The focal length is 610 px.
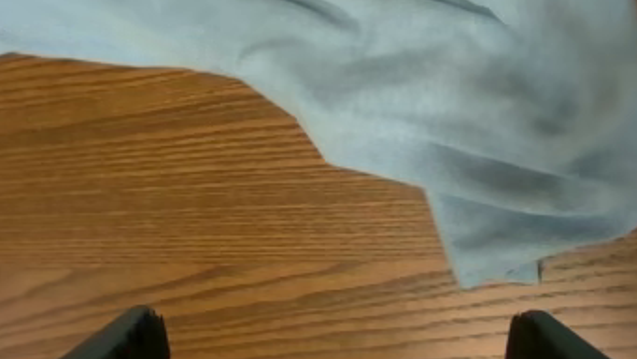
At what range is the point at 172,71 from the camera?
309mm

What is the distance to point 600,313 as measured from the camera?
0.27 m

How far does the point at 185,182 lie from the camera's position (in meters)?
0.33

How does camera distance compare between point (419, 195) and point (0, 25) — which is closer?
point (419, 195)

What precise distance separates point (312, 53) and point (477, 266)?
0.11 meters

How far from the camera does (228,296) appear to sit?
34.6 centimetres

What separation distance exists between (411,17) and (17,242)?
0.30 metres

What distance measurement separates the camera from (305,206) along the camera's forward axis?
307 mm

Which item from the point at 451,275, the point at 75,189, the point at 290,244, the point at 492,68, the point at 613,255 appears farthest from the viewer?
the point at 75,189

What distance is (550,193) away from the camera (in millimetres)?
237

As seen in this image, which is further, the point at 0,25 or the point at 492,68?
the point at 0,25

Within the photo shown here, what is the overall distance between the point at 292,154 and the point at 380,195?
4.8cm

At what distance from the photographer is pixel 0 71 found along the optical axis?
35.5cm

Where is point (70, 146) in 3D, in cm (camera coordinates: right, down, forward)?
(-14.3, -1.9, 35.4)

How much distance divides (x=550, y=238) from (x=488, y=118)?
59 mm

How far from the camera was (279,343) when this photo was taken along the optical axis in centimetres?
34.4

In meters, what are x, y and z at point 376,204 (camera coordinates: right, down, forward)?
(0.028, 0.012, 0.292)

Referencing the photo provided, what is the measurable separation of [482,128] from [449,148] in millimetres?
16

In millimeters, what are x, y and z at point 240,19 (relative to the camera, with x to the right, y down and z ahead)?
(-34, -69, 258)

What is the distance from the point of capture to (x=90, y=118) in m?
0.34

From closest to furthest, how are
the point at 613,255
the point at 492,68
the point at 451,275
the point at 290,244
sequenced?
the point at 492,68, the point at 613,255, the point at 451,275, the point at 290,244

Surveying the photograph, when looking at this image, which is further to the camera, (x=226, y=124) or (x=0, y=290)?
(x=0, y=290)

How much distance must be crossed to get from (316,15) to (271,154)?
83 millimetres
